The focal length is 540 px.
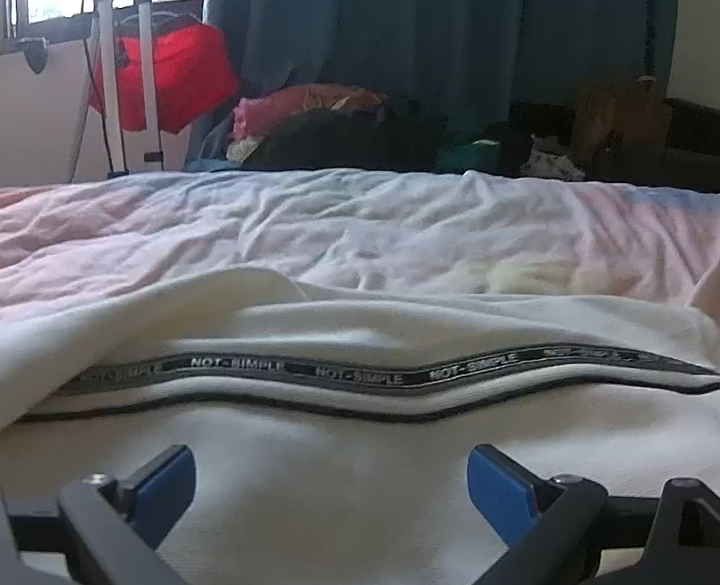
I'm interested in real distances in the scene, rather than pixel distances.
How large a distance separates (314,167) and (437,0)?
778 mm

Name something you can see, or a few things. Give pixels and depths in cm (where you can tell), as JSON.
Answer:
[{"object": "stand", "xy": [148, 71], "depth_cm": 115.4}, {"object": "white garment", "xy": [323, 512]}]

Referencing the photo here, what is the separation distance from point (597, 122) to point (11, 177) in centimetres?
190.0

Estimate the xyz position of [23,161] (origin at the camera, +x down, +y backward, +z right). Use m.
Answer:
(-0.463, -1.499, -1.113)

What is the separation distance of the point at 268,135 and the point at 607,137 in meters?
0.977

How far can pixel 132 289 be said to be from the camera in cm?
40.8

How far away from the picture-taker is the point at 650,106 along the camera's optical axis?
1391 millimetres

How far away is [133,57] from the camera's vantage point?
1149 mm

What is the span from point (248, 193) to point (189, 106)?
32.04 inches

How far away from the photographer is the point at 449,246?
48.8 cm

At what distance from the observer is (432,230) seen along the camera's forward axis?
51.8cm

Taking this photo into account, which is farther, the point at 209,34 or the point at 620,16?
the point at 620,16

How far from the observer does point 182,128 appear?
1335 millimetres

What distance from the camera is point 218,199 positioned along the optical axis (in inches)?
22.35

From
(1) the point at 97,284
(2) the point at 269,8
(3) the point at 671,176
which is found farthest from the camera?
(2) the point at 269,8

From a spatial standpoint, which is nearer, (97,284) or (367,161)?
(97,284)

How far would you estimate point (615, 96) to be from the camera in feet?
4.600

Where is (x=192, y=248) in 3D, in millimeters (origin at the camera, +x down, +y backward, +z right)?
(-41, -465, -150)
